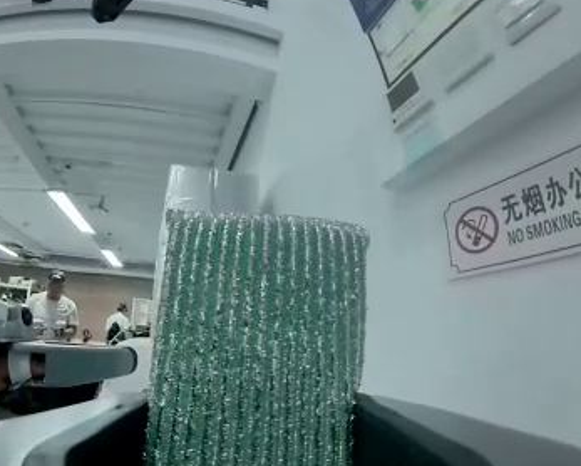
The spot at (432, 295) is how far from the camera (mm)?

That's 365 millimeters.

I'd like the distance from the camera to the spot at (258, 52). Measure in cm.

It's about 131.5 centimeters away.

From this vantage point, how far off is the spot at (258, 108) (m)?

The camera is 1.642 meters from the spot at (258, 108).

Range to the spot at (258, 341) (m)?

About 0.090 meters.

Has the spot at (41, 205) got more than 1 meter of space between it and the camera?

Yep.

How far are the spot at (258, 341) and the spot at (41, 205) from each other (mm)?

About 4224 millimeters apart.

